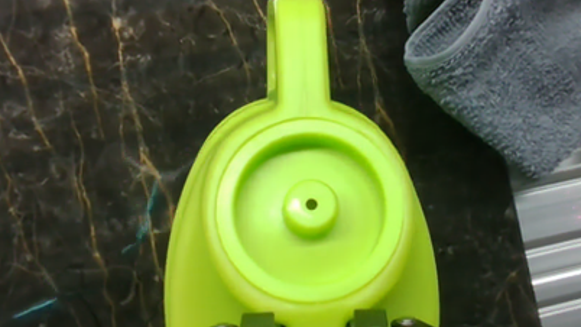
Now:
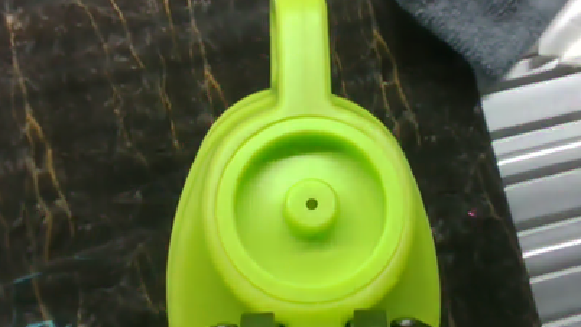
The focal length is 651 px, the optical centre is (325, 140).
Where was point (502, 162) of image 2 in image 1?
[537, 281]
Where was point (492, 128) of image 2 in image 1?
[527, 237]
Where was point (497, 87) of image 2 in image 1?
[536, 184]
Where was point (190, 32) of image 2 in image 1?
[125, 101]
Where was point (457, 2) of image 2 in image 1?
[497, 84]
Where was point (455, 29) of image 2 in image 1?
[493, 122]
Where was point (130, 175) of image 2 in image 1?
[38, 299]
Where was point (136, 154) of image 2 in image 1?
[47, 269]
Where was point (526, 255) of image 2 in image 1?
out of view
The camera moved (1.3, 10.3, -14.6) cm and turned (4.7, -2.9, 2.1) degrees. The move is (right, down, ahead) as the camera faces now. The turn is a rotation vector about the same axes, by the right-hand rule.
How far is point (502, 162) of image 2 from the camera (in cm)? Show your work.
In image 1: (537, 281)
Lens distortion: small
Without the rotation = (537, 281) rotated by (-4.7, 2.9, -2.1) degrees = (585, 332)
Disparity in y = 332 − 162 = 170 px
Pixels from centre = 332 − 140 = 192 px
Depth = (focal length × move down − pixels from centre × move ahead) / disparity = (651 × 10.3 − 192 × (-14.6)) / 170 = (6705.3 − (-2803.2)) / 170 = 9508.5 / 170 = 55.9 cm
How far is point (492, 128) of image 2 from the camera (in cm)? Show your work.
In image 1: (527, 237)
Lens distortion: small
Without the rotation = (527, 237) rotated by (-4.7, 2.9, -2.1) degrees = (572, 286)
Disparity in y = 286 − 128 = 158 px
Pixels from centre = 286 − 140 = 146 px
Depth = (focal length × move down − pixels from centre × move ahead) / disparity = (651 × 10.3 − 146 × (-14.6)) / 158 = (6705.3 − (-2131.6)) / 158 = 8836.9 / 158 = 55.9 cm
